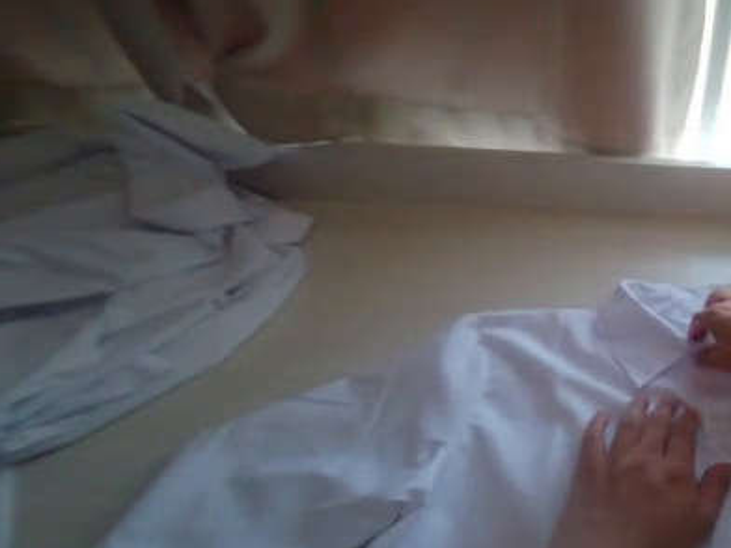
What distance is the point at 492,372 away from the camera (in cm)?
50.6

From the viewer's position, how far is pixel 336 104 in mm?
718

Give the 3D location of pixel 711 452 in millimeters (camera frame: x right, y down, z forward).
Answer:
(231, 180, 383)

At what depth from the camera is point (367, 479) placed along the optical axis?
458 mm

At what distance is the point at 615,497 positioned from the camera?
0.34 metres

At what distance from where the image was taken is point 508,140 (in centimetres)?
69.2

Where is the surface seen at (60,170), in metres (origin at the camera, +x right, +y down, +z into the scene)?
(-0.262, -0.134, 0.790)

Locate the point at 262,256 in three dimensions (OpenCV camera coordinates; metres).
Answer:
(-0.088, -0.022, 0.695)

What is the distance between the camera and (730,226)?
718mm

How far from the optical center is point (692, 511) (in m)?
0.33

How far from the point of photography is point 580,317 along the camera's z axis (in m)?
0.52

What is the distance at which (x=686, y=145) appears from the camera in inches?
24.79
